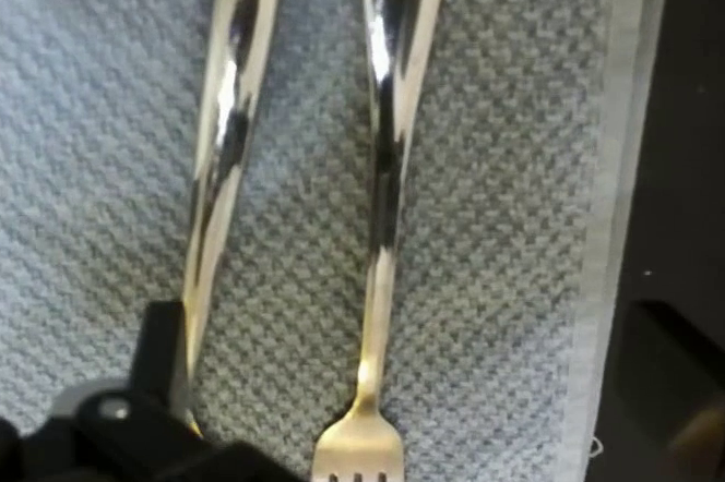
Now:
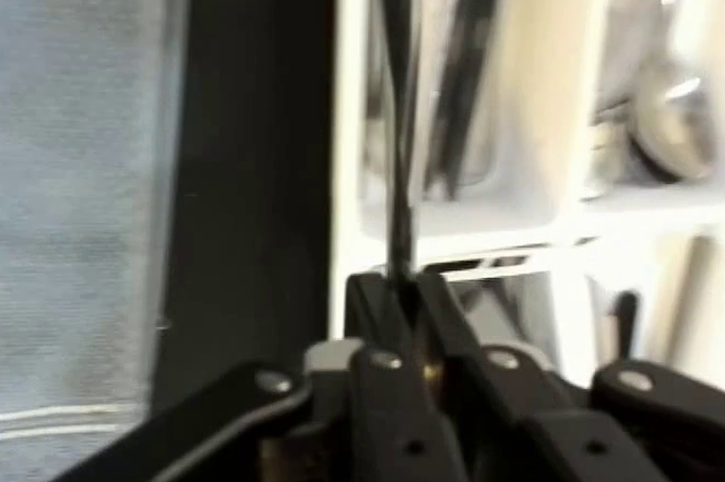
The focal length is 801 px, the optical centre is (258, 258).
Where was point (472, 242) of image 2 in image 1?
out of view
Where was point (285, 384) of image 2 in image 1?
on the gripper
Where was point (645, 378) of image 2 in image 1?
on the gripper
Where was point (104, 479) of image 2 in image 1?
on the gripper
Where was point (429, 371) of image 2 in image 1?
on the gripper
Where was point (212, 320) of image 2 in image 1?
hidden
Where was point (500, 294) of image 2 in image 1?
out of view
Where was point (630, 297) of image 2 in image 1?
out of view
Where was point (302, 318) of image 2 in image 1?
out of view
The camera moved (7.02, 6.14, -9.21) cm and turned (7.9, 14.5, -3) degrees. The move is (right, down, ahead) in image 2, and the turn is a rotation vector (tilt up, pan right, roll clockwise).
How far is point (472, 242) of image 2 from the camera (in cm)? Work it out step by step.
In image 1: out of view, so can't triangulate
Estimated depth ≈ 30.8 cm
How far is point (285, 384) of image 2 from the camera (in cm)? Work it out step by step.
In image 1: it moves with the camera, so can't triangulate
Estimated depth ≈ 11.9 cm
